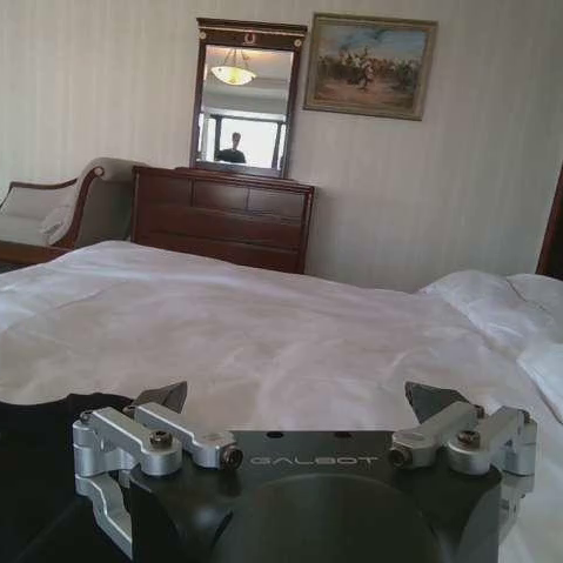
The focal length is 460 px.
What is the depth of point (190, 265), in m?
1.250
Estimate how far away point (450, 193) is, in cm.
311.2
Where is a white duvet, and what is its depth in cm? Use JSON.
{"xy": [285, 352], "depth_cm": 71.8}
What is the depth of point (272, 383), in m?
0.602
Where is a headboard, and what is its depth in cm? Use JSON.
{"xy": [235, 218], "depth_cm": 287.6}
